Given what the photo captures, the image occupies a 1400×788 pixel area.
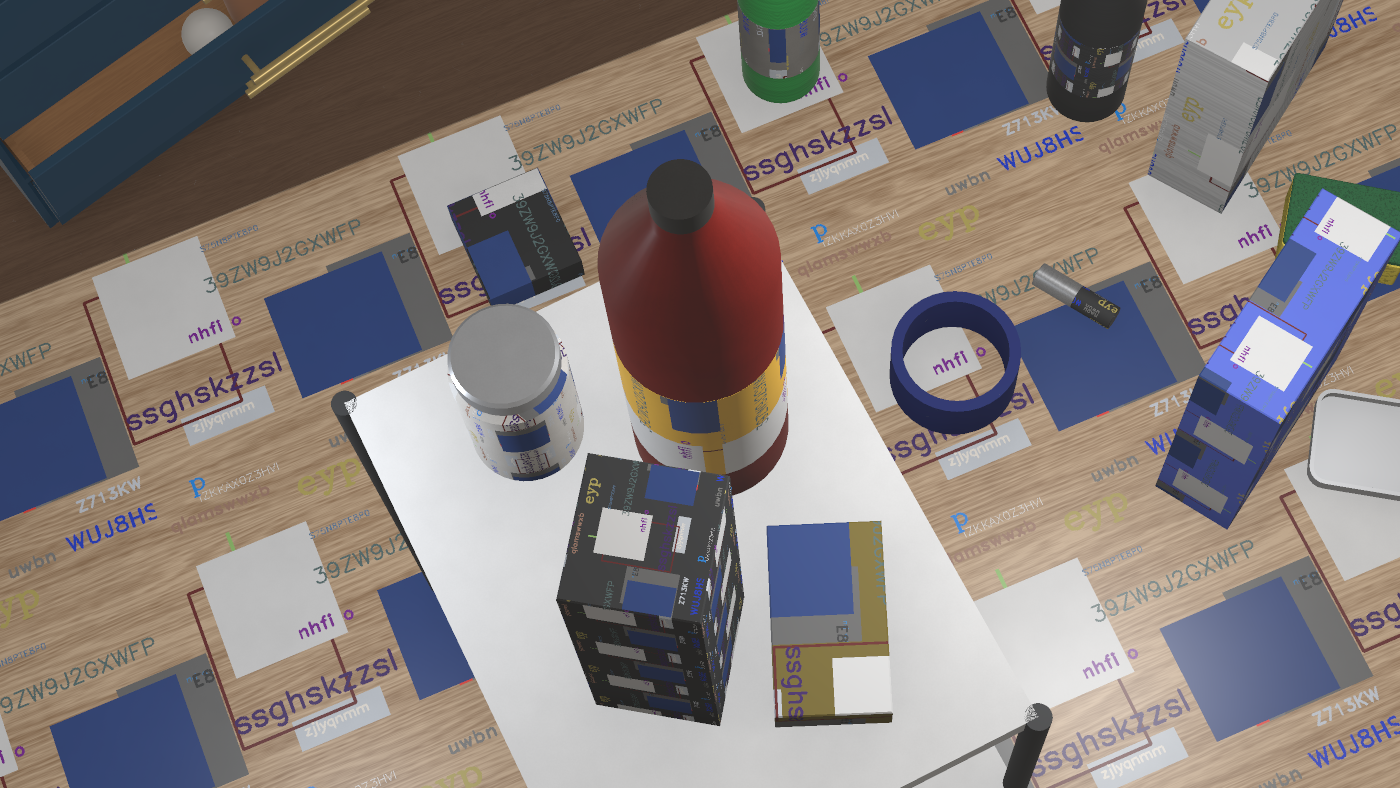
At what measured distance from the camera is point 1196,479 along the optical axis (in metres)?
1.684

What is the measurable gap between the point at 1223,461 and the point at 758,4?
45.8 cm

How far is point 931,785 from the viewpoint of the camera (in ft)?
4.861

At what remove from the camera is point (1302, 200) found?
69.74 inches

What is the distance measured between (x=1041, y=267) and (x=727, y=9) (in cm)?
107.7

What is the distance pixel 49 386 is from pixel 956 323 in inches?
26.51

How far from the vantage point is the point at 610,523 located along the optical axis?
1.145 metres

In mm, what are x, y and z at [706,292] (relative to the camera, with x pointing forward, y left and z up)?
(1131, -3, 47)

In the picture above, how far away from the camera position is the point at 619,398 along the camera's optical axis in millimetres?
1392

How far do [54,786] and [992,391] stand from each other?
0.714 meters

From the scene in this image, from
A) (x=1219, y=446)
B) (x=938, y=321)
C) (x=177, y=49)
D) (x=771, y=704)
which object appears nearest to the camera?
(x=771, y=704)

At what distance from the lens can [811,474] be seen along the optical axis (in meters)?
1.370

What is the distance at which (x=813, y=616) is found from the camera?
131.7 cm

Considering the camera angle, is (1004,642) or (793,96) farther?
(793,96)

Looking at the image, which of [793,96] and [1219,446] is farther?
[793,96]

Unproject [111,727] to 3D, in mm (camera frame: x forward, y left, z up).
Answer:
(1719, 415, -235)

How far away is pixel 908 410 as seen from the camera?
5.773ft

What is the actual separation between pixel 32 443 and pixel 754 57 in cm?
60.5

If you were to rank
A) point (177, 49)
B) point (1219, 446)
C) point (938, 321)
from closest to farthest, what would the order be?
1. point (1219, 446)
2. point (938, 321)
3. point (177, 49)

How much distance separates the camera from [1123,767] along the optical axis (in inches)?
65.89

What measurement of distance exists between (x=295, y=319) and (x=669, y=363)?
27.88 inches

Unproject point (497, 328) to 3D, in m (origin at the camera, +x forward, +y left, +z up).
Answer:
(1.282, 0.106, 0.034)
